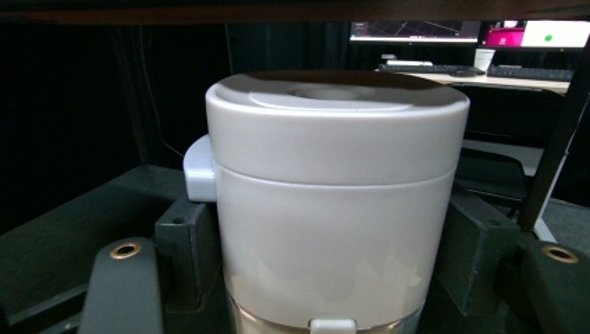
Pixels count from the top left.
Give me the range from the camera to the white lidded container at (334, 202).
0.059 meters
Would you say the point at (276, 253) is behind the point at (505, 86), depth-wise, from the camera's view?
nope
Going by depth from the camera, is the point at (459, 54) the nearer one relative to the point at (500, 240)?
nope
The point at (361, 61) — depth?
1.684 meters
